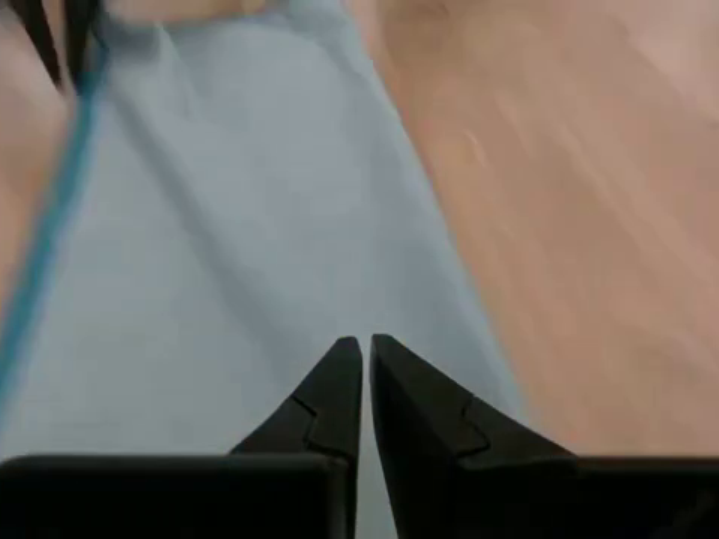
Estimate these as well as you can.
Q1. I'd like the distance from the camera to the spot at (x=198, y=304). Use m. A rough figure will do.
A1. It's about 0.17 m away.

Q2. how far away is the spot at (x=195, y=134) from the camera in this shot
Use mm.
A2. It's roughly 239 mm from the lens.

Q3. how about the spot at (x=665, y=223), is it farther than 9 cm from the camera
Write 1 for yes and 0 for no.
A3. 1

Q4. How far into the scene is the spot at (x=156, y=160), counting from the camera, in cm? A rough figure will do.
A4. Around 22 cm.

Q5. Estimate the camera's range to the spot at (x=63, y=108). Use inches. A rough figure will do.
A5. 10 in, roughly.

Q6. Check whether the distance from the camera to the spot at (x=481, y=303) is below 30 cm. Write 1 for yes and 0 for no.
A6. 1

